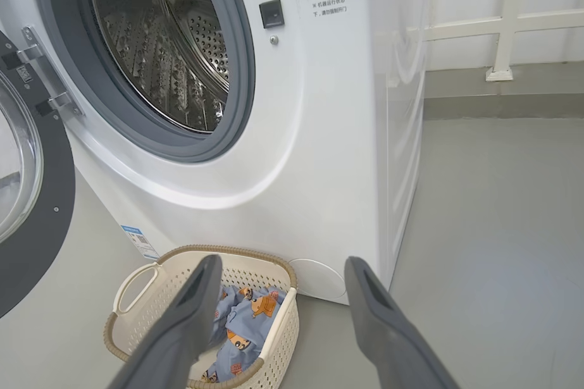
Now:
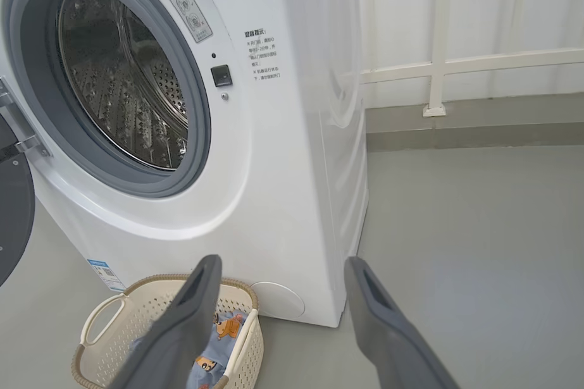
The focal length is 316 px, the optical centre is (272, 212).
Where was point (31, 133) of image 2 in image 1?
[63, 90]
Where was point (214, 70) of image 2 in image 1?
[263, 7]
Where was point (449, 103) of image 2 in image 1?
[517, 66]
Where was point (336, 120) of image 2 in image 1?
[401, 72]
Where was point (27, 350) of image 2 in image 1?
[65, 311]
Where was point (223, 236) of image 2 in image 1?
[262, 207]
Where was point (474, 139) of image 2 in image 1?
[546, 108]
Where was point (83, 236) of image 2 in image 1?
[117, 201]
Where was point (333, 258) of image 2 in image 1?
[384, 235]
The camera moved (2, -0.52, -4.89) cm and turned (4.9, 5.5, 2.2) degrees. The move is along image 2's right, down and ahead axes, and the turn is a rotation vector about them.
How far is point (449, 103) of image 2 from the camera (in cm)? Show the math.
Match in image 1: (517, 66)
Lens distortion: too large to triangulate
Depth by eye ≈ 115.0 cm
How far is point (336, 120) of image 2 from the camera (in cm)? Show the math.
Match in image 1: (401, 72)
Lens distortion: small
With the camera's turn undone = (401, 72) rotated by (-4.9, -5.5, -2.2) degrees = (359, 103)
Parallax in x = 359 − 336 = 23 px
Pixels from centre = 359 − 272 = 87 px
Depth = (focal length × move right − pixels from centre × move ahead) ÷ parallax = (316 × 2 − 87 × (-4.89)) ÷ 23 = (632 − (-425.43)) ÷ 23 = 1057.43 ÷ 23 = 46.0 cm
